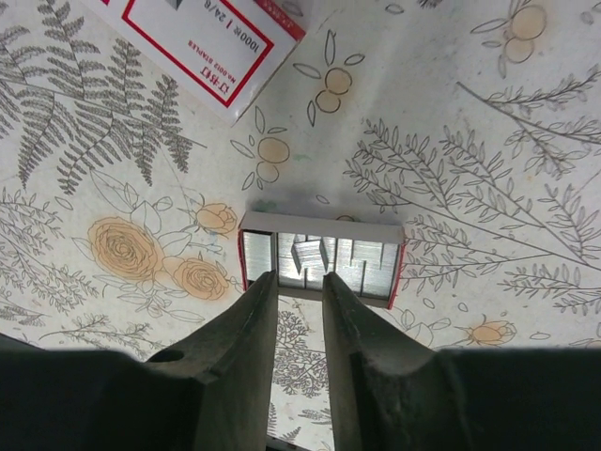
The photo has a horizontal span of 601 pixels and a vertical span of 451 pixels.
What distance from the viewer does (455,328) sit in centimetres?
19.5

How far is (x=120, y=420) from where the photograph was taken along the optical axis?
34 millimetres

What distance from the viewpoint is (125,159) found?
176 millimetres

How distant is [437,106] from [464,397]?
0.423ft

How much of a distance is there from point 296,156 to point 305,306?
8.0 cm

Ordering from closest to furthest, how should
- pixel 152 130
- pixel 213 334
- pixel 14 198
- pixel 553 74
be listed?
pixel 213 334, pixel 553 74, pixel 152 130, pixel 14 198

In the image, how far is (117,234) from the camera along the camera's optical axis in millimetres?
200

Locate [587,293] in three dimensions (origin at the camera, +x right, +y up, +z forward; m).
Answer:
(0.123, -0.029, 0.172)

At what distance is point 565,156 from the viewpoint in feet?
0.47

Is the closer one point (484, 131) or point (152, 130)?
point (484, 131)

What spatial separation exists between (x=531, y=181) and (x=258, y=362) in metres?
0.12

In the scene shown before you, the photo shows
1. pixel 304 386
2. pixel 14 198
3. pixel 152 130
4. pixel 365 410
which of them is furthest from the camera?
pixel 304 386

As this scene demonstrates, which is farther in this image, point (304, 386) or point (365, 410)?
point (304, 386)

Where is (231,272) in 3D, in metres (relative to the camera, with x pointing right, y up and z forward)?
(-0.034, -0.023, 0.200)

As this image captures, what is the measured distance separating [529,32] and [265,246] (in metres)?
0.12

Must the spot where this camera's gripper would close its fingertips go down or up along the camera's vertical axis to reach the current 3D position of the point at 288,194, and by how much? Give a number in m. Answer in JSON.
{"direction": "up", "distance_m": 0.033}

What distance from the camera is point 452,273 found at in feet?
0.59

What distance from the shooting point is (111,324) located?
0.24 m

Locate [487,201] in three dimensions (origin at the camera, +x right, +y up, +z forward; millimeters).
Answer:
(73, 9, 158)

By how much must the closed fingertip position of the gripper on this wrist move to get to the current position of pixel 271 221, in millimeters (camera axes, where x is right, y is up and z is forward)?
(-12, 22, 24)

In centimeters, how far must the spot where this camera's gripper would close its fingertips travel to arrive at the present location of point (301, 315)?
6.4

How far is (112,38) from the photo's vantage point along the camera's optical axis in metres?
0.15

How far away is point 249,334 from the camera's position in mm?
87

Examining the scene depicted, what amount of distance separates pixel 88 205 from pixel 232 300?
0.274ft

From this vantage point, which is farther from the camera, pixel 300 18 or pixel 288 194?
pixel 288 194

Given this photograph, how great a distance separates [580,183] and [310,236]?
104 mm

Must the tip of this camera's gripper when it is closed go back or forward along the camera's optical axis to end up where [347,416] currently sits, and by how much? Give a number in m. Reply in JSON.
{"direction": "back", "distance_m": 0.072}
